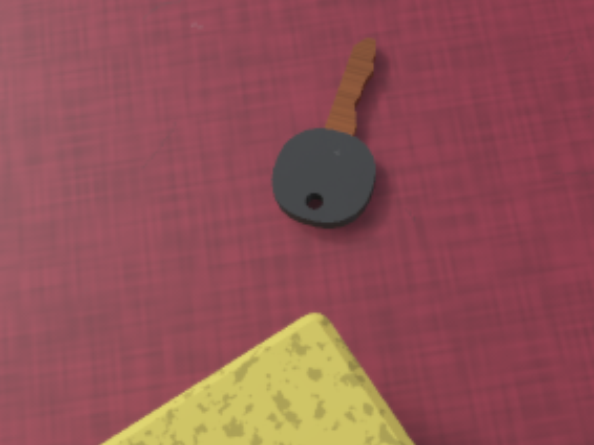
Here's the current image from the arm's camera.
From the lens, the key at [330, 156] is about 9 inches away.
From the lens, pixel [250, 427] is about 6 inches away.
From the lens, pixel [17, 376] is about 8 inches away.
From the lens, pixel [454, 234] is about 8 inches away.
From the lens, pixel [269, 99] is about 9 inches away.
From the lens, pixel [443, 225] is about 8 inches away.
